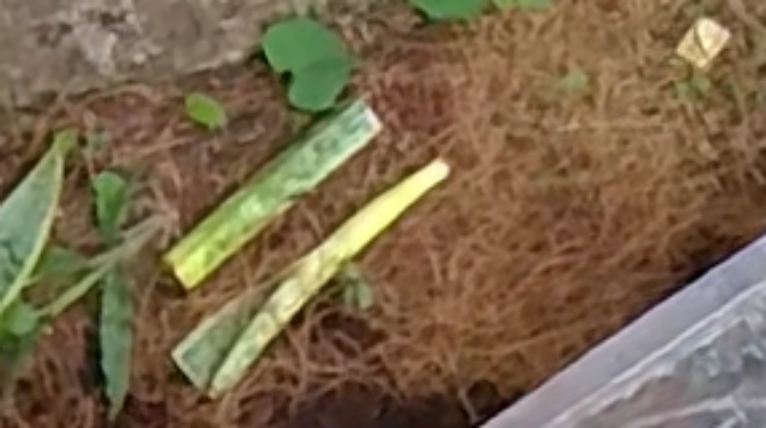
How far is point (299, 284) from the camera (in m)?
0.59
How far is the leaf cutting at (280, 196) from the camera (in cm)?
61.0
